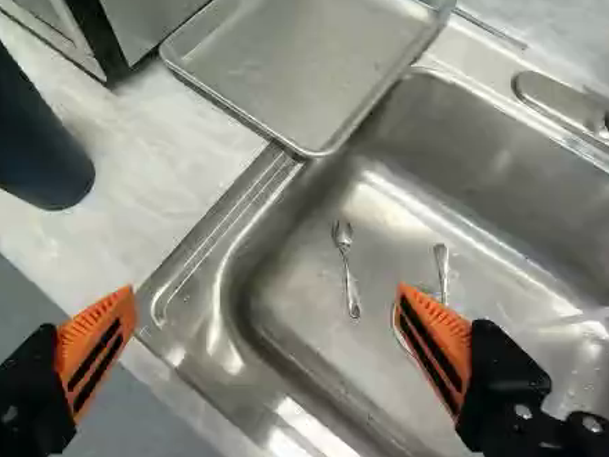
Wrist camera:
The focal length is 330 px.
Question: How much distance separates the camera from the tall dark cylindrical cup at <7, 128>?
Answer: 0.20 metres

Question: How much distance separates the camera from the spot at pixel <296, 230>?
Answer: 0.53 metres

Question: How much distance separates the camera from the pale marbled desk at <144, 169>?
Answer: 0.33 metres

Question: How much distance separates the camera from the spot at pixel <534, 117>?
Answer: 0.43 metres

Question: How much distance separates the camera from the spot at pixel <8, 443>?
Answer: 0.09 metres

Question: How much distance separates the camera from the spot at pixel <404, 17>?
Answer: 0.44 metres

